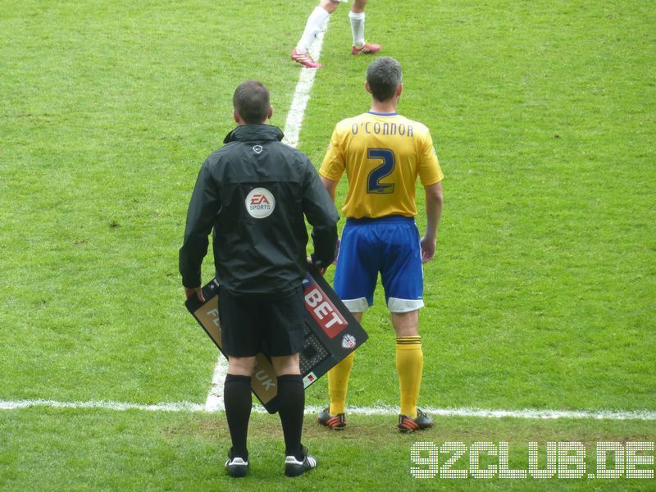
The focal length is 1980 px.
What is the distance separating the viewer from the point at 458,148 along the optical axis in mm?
21234

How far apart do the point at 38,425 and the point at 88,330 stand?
10.2 feet

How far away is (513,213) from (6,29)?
35.0 ft

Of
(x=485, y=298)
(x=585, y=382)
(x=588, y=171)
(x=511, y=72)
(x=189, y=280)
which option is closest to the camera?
(x=189, y=280)

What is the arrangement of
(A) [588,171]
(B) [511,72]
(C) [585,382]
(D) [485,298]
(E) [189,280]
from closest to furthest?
(E) [189,280] → (C) [585,382] → (D) [485,298] → (A) [588,171] → (B) [511,72]

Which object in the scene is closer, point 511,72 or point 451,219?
point 451,219

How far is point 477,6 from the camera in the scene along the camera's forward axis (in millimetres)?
29047

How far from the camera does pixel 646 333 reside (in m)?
14.9

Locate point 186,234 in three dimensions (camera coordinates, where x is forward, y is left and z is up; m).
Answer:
(10.22, 0.73, 0.06)

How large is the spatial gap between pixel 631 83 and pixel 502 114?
2281mm

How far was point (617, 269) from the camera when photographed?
55.7ft

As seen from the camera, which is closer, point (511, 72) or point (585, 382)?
point (585, 382)

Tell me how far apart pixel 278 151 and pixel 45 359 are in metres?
4.36

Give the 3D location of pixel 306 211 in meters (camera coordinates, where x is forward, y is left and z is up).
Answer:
(10.41, 0.11, 0.18)

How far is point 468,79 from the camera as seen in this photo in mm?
24516

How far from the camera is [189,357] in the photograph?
14320mm

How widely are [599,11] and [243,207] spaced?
19039 mm

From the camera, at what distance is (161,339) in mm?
14812

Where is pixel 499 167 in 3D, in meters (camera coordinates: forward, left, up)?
(20.52, -1.78, 0.81)

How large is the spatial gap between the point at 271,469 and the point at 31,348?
13.0 feet

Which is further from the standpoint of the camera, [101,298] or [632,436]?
[101,298]

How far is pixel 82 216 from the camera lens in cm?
1864

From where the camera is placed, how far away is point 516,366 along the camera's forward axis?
14.2m
